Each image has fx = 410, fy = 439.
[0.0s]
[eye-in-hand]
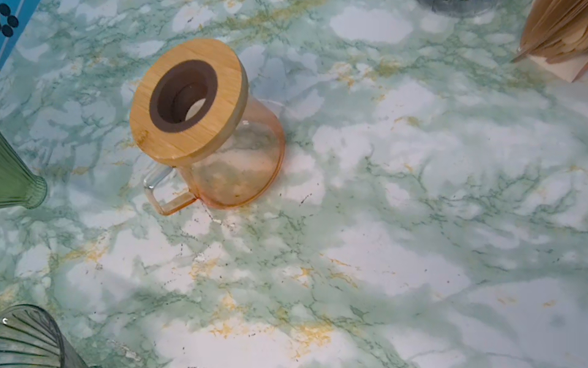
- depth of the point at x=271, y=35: 46.7 cm
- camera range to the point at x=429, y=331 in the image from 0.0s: 28.3 cm
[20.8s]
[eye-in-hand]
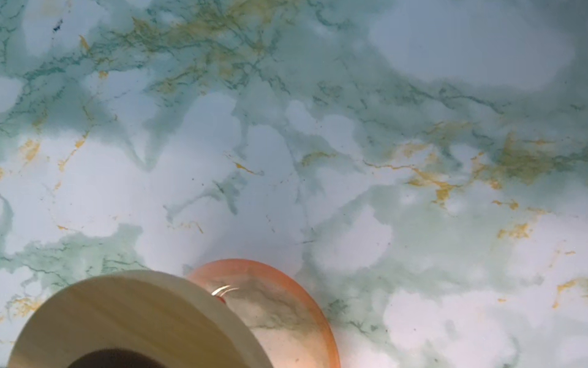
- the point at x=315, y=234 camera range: 20.4 cm
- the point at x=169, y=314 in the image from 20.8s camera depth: 11.4 cm
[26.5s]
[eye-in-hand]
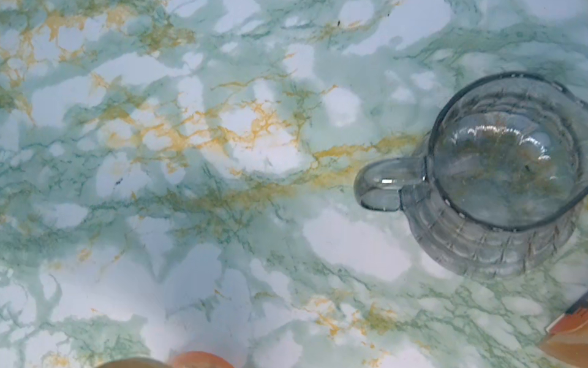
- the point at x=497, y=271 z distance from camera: 25.8 cm
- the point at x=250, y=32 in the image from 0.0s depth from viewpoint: 48.1 cm
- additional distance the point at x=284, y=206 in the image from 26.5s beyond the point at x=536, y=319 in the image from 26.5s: 7.6 cm
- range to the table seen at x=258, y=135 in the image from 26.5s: 35.8 cm
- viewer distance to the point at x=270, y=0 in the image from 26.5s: 38.8 cm
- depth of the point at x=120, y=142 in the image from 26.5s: 40.3 cm
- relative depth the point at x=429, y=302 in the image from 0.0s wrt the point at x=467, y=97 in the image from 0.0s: -5.7 cm
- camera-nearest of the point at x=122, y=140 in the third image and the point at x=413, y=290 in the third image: The point at x=413, y=290 in the third image
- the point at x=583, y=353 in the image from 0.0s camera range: 24.4 cm
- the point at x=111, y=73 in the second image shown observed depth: 24.8 cm
